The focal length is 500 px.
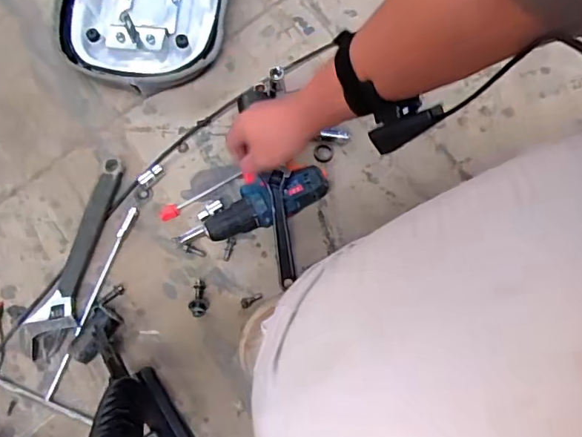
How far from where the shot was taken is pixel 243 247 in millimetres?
711

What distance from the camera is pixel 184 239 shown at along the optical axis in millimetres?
708

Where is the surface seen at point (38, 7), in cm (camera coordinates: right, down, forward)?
(-41.6, -34.8, 82.8)

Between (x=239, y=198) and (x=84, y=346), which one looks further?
(x=239, y=198)

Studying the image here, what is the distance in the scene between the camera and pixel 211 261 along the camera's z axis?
709mm

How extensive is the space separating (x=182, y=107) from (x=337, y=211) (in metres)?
0.293

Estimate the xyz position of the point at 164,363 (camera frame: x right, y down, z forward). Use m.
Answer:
(-0.170, 0.195, 0.670)

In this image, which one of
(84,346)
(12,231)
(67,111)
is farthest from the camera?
(67,111)

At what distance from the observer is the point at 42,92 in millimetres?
789

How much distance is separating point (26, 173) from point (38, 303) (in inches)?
8.14

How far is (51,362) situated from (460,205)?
0.603m

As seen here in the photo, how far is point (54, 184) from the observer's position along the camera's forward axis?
0.735 metres

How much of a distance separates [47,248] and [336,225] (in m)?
0.412

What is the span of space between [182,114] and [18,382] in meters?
0.441

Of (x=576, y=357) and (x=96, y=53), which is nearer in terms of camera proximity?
(x=576, y=357)

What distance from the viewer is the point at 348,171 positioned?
749 mm

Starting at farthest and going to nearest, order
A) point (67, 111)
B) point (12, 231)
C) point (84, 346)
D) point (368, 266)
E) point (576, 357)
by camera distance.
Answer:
1. point (67, 111)
2. point (12, 231)
3. point (84, 346)
4. point (368, 266)
5. point (576, 357)

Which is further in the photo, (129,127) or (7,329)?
(129,127)

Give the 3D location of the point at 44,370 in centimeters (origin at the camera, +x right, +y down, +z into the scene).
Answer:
(-32.6, 20.1, 65.9)

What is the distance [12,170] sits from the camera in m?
0.753

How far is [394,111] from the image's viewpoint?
481 mm

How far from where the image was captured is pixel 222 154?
2.472 feet

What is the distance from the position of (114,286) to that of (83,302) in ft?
0.150
